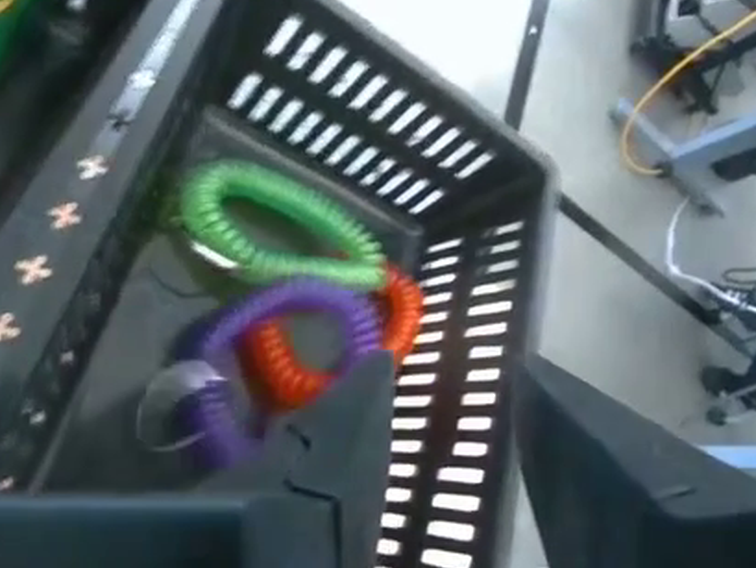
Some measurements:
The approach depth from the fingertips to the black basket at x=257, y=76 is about 0.082 m.
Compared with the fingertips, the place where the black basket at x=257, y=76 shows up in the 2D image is higher.
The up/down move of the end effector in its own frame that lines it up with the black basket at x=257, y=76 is 0.048 m up.
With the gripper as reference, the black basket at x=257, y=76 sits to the left.
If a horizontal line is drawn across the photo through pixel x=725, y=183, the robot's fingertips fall below it.
